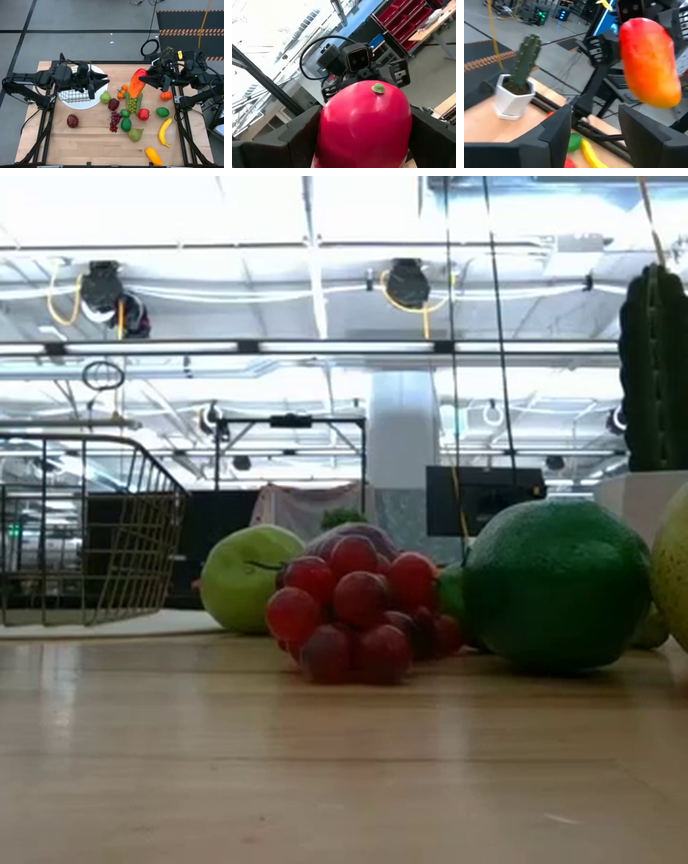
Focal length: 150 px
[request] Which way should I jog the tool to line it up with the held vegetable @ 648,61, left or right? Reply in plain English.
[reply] Hmm, right.
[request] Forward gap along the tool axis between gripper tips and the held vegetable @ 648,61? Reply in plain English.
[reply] It's 7.6 centimeters.
